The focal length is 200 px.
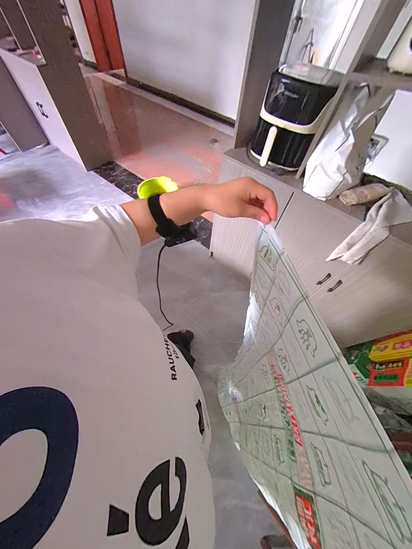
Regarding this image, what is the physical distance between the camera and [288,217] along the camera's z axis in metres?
0.957

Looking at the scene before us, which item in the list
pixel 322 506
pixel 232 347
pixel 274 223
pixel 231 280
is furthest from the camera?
pixel 231 280

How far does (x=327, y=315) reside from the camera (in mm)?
1216

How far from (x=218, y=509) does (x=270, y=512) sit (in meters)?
0.254

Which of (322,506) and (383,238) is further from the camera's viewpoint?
(383,238)

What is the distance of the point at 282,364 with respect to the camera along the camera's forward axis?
0.392m

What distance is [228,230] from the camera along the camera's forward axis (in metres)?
1.481

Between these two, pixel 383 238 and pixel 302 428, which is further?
pixel 383 238

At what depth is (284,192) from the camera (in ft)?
2.939

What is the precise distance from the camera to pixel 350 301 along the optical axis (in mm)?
1044

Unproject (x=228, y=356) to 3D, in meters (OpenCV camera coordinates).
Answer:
(0.158, 0.562, 1.338)

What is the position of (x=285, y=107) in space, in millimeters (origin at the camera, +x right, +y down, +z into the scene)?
(311, -652, 771)

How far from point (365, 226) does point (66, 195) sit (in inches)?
101.67

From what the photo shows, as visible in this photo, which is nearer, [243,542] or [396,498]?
[396,498]

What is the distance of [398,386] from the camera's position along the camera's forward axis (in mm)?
912

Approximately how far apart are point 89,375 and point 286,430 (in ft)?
1.286

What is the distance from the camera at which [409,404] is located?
956 millimetres

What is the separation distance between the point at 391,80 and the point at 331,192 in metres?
0.332

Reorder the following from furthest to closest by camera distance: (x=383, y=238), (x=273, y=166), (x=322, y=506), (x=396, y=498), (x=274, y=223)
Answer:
(x=274, y=223) → (x=273, y=166) → (x=383, y=238) → (x=322, y=506) → (x=396, y=498)

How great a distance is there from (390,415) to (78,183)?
3.052 metres

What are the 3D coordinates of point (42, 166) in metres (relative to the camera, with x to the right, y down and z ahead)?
(-1.668, -1.105, 1.968)

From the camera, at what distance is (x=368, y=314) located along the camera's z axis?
3.332 feet

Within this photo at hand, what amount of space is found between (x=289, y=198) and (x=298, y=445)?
0.880m
